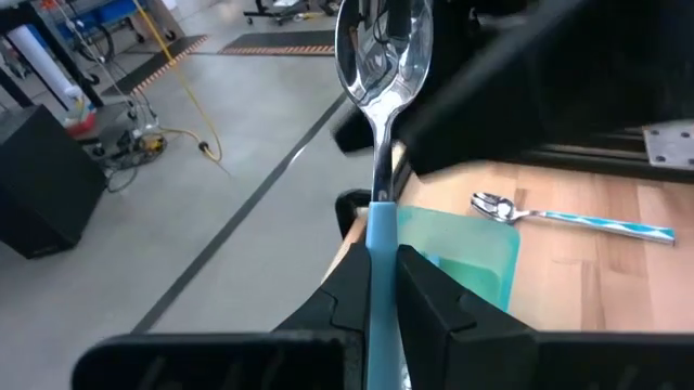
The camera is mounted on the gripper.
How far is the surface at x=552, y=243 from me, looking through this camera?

15.2in

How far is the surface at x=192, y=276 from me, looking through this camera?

61.2in

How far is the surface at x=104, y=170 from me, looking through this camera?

92.0in

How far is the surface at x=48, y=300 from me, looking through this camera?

63.6in

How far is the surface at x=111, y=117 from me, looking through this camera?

106.8in

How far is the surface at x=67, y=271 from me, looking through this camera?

68.3in

